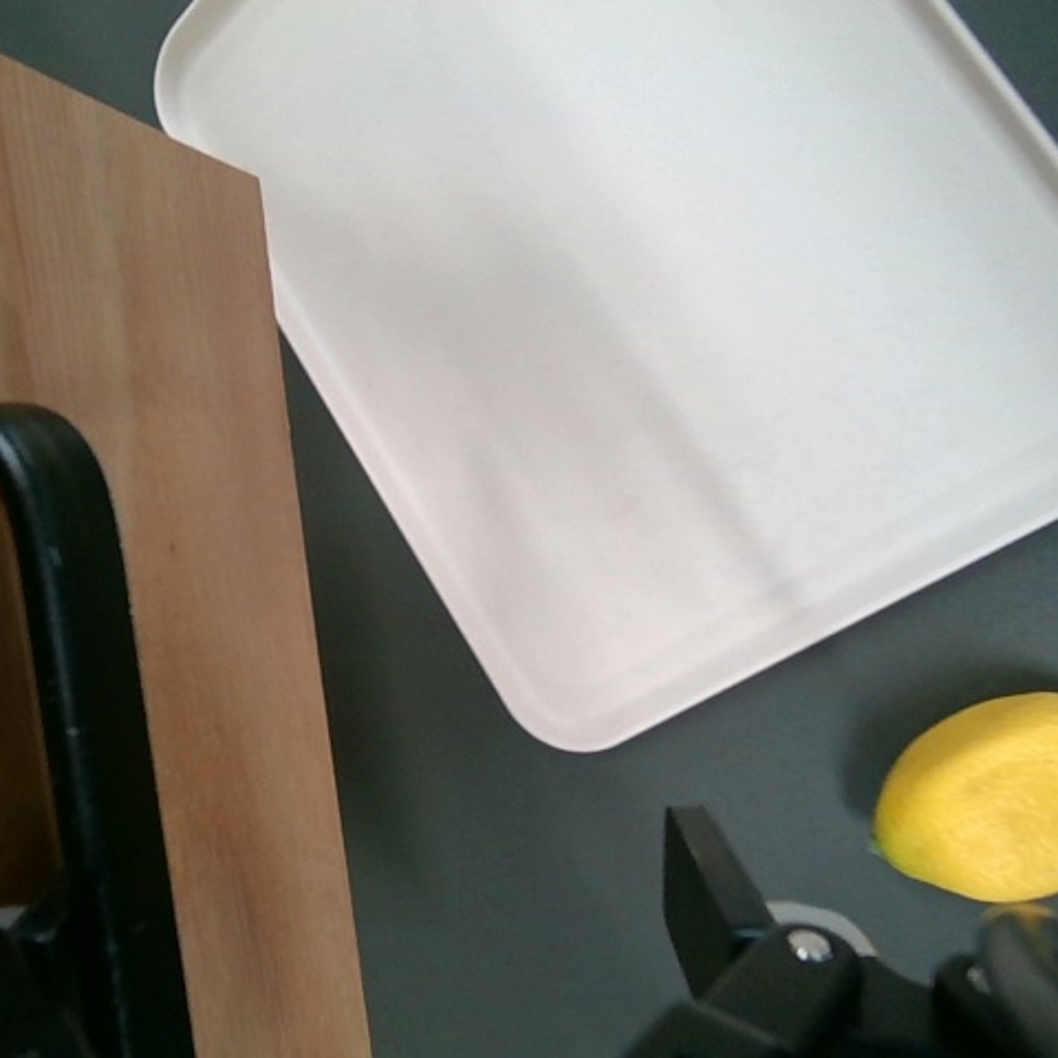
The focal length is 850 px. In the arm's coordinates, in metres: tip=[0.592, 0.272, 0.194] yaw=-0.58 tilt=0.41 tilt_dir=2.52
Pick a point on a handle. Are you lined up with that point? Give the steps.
Handle: at (76, 618)
Going straight down, the gripper lands at: (647, 602)
Offset right in the image ~ -0.023 m
Offset up in the image ~ 0.047 m
Image right, in the arm's axes = (cos(yaw), sin(yaw)) = (cos(-0.58), sin(-0.58)) = (0.836, -0.548)
Image up, in the arm's axes = (-sin(yaw), cos(yaw)) = (0.548, 0.836)
Move = offset right * image right + offset up * image up = -0.023 * (0.836, -0.548) + 0.047 * (0.548, 0.836) = (0.007, 0.052) m
Target = tip + move = (0.592, 0.272) + (0.007, 0.052) = (0.599, 0.324) m
Distance to move = sqrt(0.007**2 + 0.052**2) = 0.052 m
Lined up (within 0.02 m)? 0.052 >= 0.02, so no
